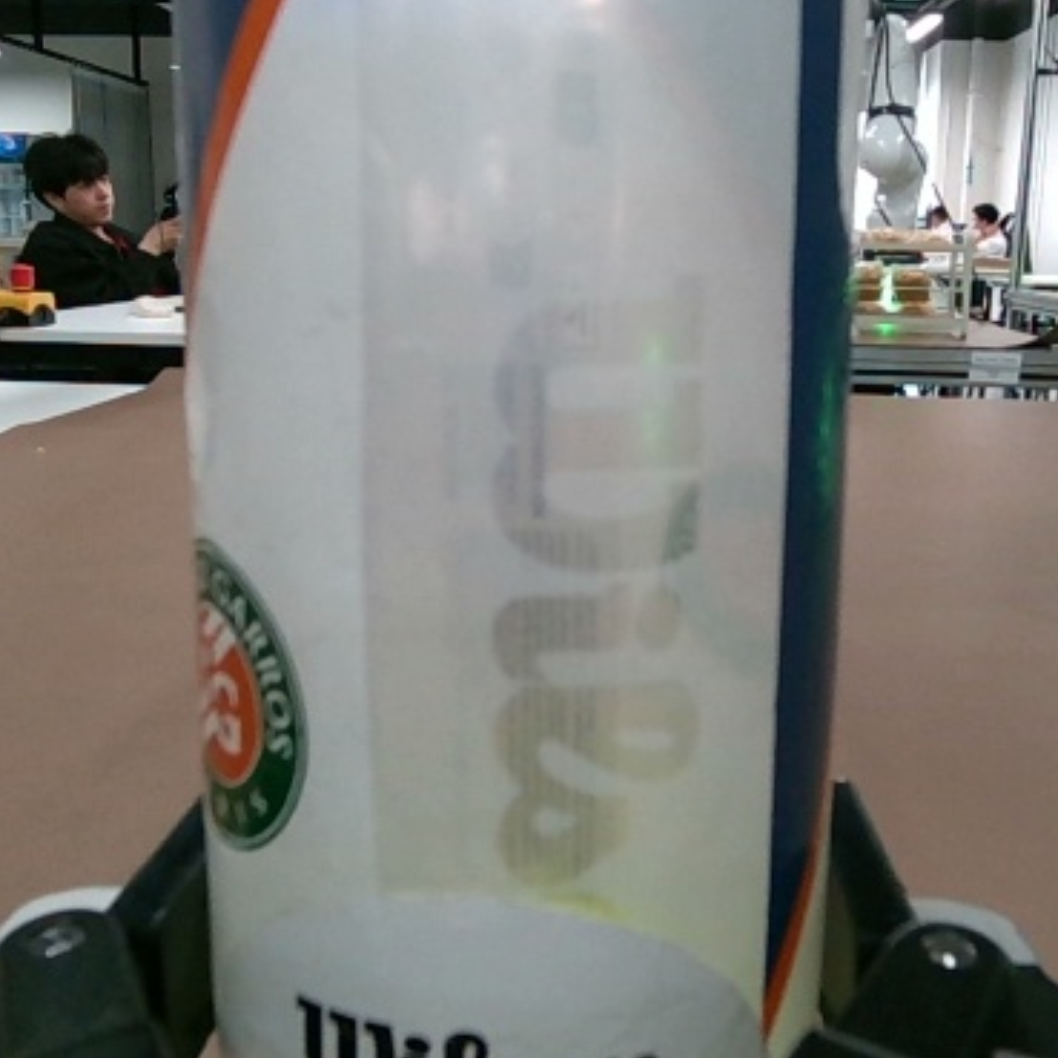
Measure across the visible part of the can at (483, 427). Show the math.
True size ≈ 6.4 cm
Opposite edges: (190, 427), (841, 427)
Apparent size = 841 − 190 = 651 px
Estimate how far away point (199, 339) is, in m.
0.11
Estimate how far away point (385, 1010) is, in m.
0.10
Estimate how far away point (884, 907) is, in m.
0.12
